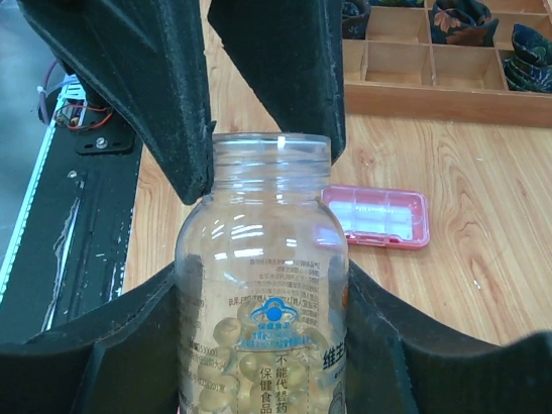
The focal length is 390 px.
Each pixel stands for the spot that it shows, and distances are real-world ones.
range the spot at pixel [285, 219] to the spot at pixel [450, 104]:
45.6 cm
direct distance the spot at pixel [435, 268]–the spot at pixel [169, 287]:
34.2 cm
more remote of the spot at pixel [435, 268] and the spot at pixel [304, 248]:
the spot at pixel [435, 268]
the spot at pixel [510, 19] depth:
54.6 cm
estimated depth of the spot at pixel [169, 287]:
11.0 cm
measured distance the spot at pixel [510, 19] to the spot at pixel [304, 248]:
61.6 cm
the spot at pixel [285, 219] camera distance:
9.9 cm
